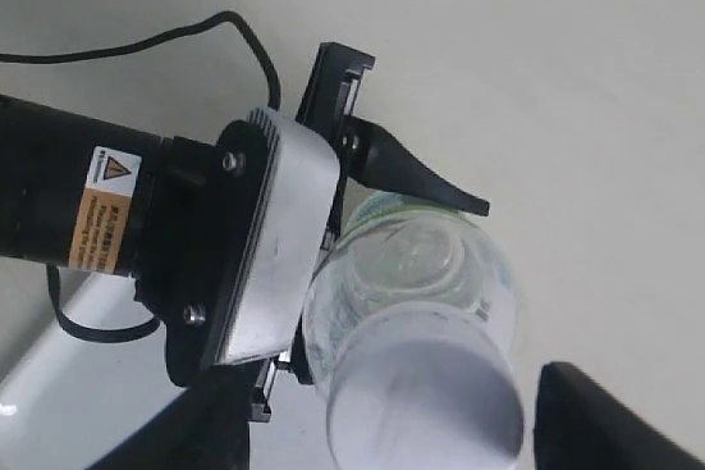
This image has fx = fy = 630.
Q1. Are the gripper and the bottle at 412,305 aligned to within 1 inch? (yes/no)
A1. yes

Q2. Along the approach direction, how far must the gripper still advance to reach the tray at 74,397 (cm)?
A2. About 22.6 centimetres along the axis.

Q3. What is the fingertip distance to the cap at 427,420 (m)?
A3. Something like 0.006 metres.

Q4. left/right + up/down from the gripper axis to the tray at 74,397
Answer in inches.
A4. Move 7.4 inches to the left and 6.0 inches down.

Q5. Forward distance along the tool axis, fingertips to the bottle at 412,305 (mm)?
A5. Around 21 millimetres forward.

